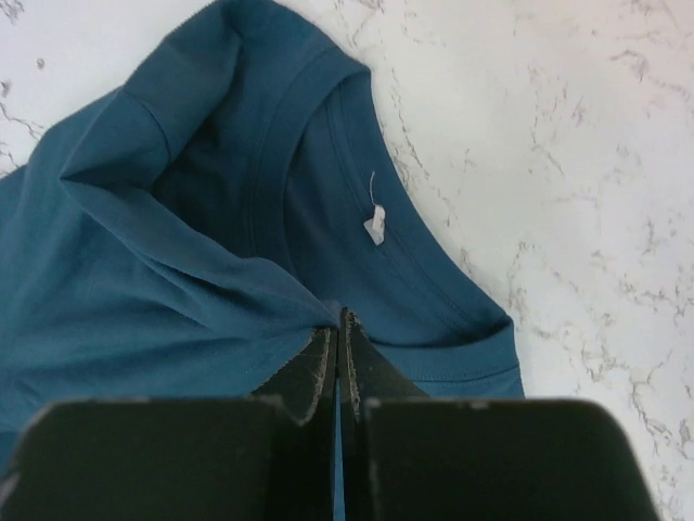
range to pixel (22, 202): 22.0 centimeters
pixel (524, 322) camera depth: 22.7 centimeters
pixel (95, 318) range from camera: 20.7 centimeters
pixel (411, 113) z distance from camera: 23.6 centimeters
